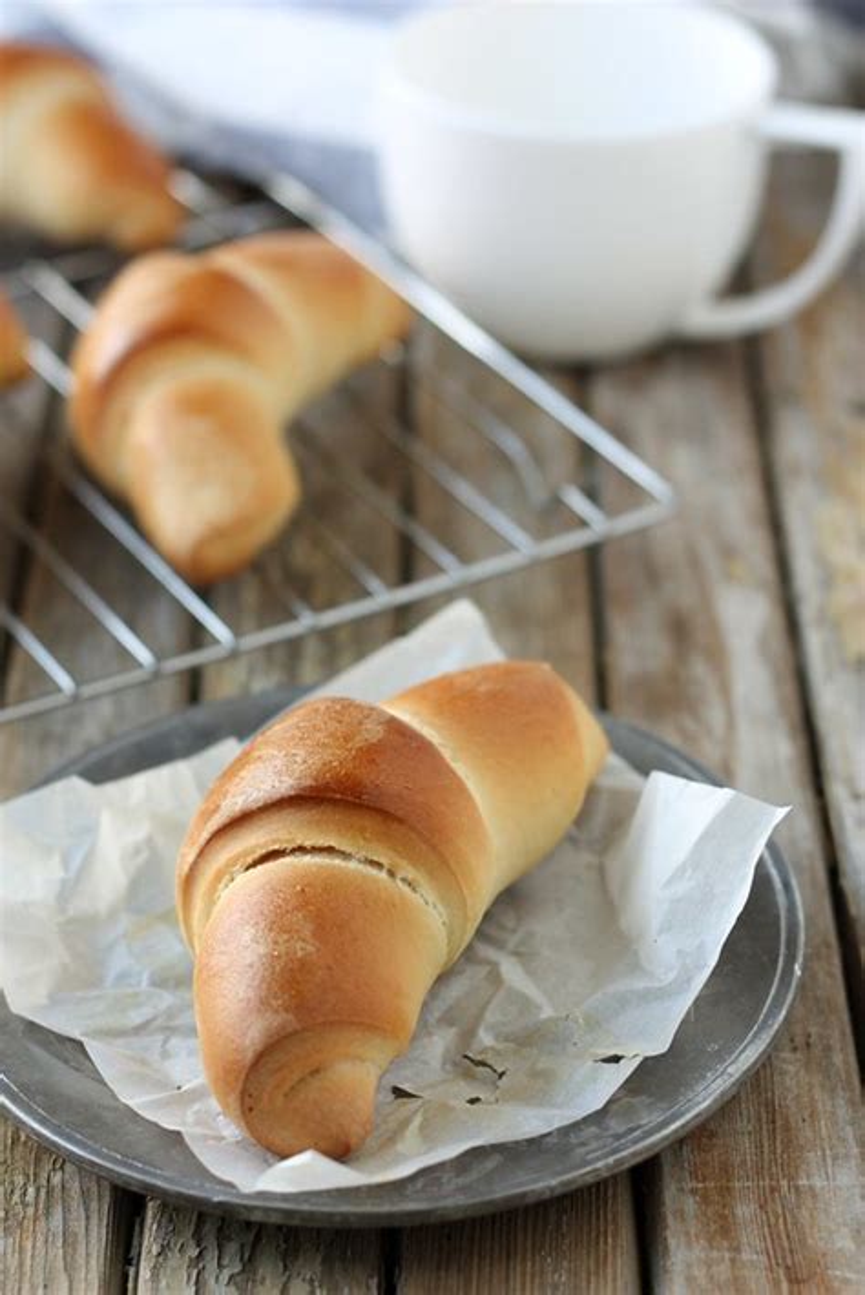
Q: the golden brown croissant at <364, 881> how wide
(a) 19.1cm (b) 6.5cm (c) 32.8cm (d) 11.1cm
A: b
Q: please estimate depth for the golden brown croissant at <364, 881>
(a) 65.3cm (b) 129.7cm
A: a
